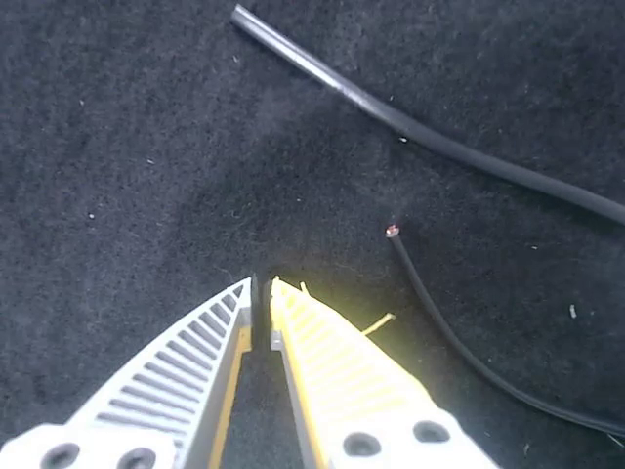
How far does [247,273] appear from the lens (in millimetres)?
124

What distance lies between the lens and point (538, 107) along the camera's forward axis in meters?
0.12

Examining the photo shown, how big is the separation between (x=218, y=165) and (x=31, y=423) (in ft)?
0.31

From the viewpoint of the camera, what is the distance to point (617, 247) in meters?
0.12

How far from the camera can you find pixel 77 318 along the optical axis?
12.6 centimetres

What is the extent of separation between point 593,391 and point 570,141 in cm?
6.9

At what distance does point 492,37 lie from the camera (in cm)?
11.6

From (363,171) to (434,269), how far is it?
33mm

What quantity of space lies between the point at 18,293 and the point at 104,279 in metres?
0.03

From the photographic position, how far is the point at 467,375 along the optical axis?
0.409 feet

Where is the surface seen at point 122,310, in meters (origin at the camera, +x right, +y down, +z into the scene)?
(-0.050, 0.023, 0.126)

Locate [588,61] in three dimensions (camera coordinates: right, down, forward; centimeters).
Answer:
(7.5, -4.3, 11.6)

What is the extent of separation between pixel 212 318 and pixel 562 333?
0.10m

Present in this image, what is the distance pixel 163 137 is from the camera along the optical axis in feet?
0.40

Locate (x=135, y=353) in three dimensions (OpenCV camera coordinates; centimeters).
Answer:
(-4.7, 3.6, 12.7)

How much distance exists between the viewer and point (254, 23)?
116 mm

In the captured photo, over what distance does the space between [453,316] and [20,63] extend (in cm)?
13.7

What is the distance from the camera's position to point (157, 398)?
0.08m
